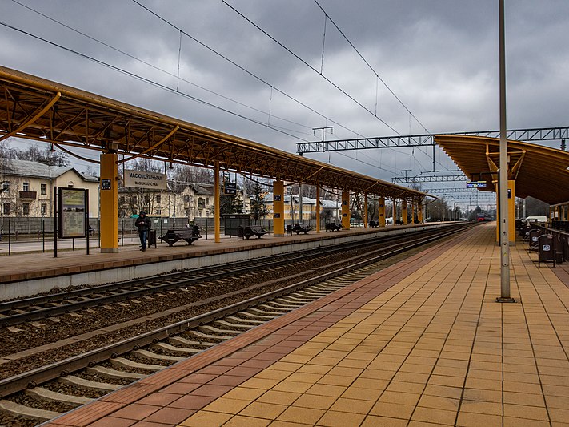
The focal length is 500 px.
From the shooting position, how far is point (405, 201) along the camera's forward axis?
216 feet

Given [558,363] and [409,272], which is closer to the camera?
[558,363]

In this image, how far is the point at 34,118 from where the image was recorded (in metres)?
11.7

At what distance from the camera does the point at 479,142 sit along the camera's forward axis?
21.4m

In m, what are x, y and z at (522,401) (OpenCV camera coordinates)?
(1.91, 1.50, 4.02)

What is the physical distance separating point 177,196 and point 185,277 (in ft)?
193

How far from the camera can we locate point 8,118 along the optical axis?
12.5m

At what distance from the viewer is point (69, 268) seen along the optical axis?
39.4ft

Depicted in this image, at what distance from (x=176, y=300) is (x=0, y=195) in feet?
144

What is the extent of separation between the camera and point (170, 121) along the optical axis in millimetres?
15348

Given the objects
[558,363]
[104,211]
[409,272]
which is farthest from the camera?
[104,211]

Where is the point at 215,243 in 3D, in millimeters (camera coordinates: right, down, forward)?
(-3220, 1386, 23596)

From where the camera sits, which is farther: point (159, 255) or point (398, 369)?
point (159, 255)

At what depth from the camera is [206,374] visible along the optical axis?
5.00 metres

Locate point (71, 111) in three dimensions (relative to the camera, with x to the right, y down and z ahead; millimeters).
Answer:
(-5884, -2809, 13963)

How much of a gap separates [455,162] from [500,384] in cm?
2695

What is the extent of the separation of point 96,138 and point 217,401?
13.5m

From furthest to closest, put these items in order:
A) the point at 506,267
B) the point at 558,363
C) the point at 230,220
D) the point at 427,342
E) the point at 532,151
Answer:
the point at 230,220
the point at 532,151
the point at 506,267
the point at 427,342
the point at 558,363

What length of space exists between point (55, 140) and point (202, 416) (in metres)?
13.2

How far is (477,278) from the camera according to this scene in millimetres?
12357

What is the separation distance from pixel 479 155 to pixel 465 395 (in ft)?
73.2

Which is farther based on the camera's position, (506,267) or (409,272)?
(409,272)

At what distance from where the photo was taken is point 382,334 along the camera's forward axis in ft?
21.5
